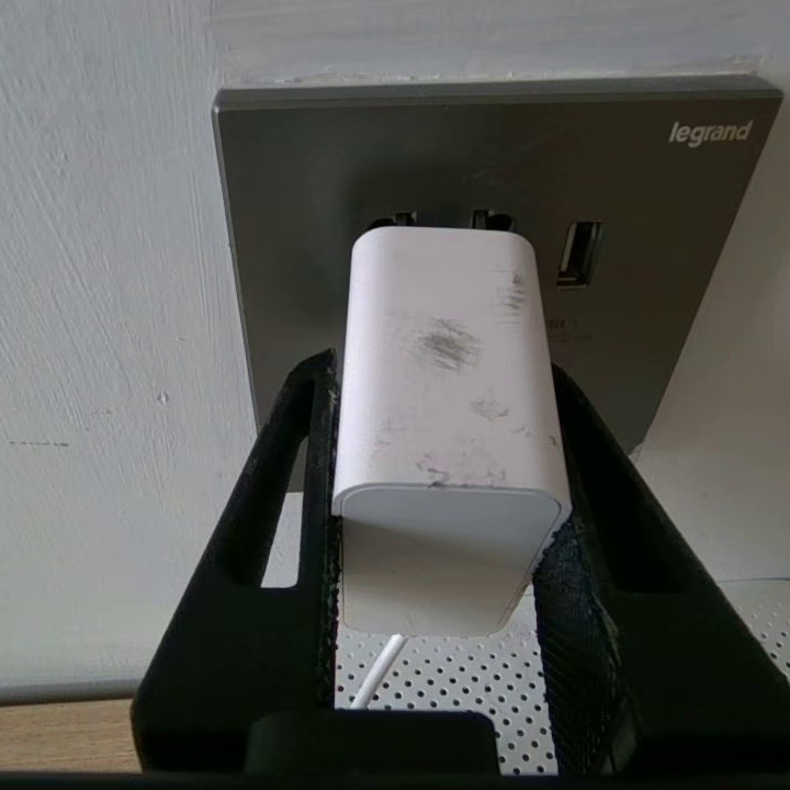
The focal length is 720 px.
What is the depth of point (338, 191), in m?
0.114
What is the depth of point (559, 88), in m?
0.108
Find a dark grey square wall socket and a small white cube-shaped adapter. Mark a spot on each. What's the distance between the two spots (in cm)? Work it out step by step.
Dark grey square wall socket: pixel (599, 166), depth ≈ 11.3 cm
Small white cube-shaped adapter: pixel (453, 506), depth ≈ 8.5 cm
Gap across the image ≈ 5.7 cm
Depth gap = 11.3 − 8.5 = 2.8 cm
Distance = √(gap across the image² + depth gap²) = √(5.7² + 2.8²) = 6.4 cm
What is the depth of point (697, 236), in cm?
12.4
